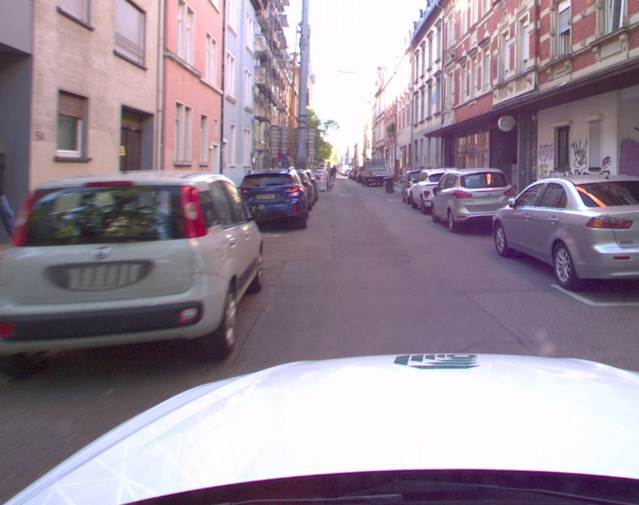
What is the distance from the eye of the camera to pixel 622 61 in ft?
33.3

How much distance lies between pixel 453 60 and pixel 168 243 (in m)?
26.4

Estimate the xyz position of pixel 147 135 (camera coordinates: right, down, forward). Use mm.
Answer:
(-4836, -3445, 15716)

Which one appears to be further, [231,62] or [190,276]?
[231,62]

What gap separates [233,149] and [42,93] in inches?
717

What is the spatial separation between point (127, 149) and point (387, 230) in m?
7.48

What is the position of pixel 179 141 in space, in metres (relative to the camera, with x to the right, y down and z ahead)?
(-4.52, -3.74, 17.98)

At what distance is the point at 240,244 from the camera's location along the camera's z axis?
5130 millimetres

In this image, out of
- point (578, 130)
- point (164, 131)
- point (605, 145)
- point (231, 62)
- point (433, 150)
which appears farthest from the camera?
point (433, 150)

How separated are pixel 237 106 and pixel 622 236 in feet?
83.0

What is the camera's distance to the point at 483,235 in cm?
1204

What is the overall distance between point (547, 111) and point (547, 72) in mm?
1252

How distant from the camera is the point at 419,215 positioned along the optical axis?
1678 centimetres

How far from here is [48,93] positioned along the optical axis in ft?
33.2

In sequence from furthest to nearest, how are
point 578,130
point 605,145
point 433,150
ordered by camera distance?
point 433,150
point 578,130
point 605,145

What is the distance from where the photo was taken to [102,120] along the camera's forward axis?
12378 millimetres

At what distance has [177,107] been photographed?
57.8 feet

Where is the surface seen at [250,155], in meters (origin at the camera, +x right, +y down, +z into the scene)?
(-3.99, -5.91, 31.89)

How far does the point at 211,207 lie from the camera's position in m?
4.52

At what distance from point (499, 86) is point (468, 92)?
18.3ft

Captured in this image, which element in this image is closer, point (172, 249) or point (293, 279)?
point (172, 249)

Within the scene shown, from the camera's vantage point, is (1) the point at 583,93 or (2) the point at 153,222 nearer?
(2) the point at 153,222

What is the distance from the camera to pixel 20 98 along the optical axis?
9.66 metres
